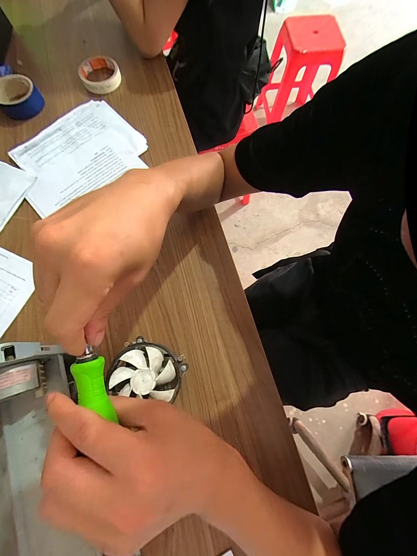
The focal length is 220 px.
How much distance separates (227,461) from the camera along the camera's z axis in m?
0.184

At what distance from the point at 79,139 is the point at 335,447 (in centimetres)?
132.3

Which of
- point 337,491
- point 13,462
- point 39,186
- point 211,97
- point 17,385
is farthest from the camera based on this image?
point 337,491

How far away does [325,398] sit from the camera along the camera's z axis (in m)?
0.433

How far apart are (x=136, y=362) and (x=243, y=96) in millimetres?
827

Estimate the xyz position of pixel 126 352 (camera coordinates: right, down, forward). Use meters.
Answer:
(-0.109, 0.099, 0.296)

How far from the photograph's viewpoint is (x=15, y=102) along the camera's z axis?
462 mm

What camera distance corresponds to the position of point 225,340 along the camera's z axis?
363 millimetres

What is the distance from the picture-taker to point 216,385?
1.129 ft

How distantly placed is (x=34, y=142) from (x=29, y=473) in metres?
0.547

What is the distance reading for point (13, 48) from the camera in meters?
0.511

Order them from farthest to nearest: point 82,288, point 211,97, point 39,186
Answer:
point 211,97 → point 39,186 → point 82,288

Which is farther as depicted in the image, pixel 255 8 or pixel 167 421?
pixel 255 8

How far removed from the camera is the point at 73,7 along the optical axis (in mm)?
531

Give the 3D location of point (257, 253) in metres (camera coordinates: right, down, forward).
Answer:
(0.256, -0.129, 1.174)

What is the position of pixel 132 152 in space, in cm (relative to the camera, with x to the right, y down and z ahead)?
(-15.5, -25.5, 45.4)

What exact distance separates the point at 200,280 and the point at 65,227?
10.84 inches

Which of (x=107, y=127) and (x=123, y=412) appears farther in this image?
(x=107, y=127)

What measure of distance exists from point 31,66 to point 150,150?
0.375 metres

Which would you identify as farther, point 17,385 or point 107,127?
point 107,127

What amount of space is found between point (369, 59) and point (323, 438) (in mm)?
1172

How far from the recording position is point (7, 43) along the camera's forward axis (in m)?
0.508

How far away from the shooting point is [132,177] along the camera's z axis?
0.179 metres
